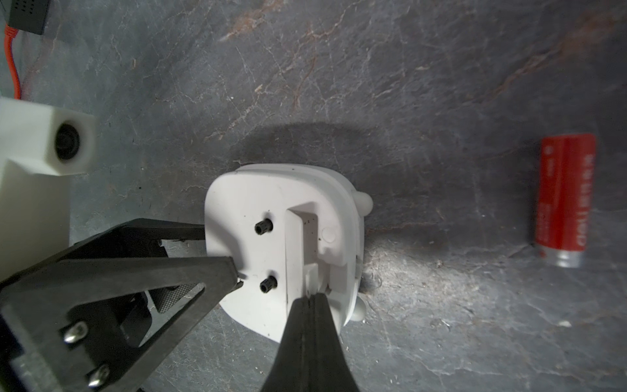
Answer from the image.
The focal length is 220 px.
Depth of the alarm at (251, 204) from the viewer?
0.109 metres.

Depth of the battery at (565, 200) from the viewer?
0.083 metres.

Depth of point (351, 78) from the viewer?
0.120 metres.

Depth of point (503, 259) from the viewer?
0.104 metres.

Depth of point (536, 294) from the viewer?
0.101 metres.

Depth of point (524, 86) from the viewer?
0.091 metres.

